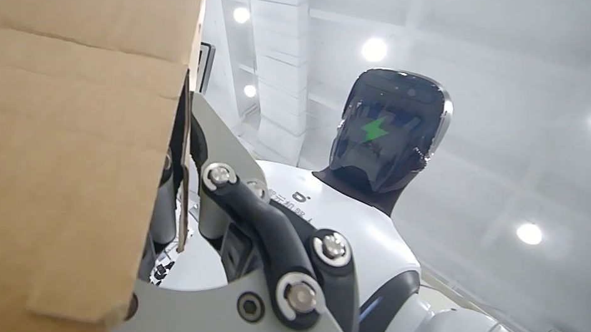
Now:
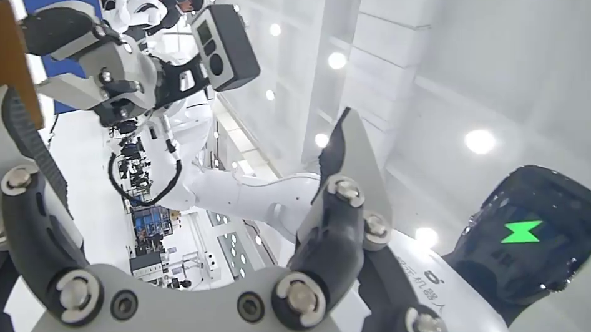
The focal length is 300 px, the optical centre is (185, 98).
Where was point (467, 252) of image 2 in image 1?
[338, 160]
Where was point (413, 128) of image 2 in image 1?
[320, 56]
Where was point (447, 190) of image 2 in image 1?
hidden
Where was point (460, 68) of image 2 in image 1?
out of view
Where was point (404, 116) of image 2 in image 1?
[309, 48]
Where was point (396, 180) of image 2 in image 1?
[320, 105]
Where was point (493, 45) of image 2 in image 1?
out of view
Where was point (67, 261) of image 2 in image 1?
on the gripper
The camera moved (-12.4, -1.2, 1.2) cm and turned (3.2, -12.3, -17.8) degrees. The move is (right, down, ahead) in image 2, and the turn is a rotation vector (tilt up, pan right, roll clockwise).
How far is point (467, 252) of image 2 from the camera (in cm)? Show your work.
Same point in image 1: (338, 160)
Lens distortion: too large to triangulate
Depth ≈ 46.0 cm
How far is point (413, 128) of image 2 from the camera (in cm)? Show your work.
Same point in image 1: (320, 56)
Lens distortion: too large to triangulate
Depth ≈ 479.3 cm
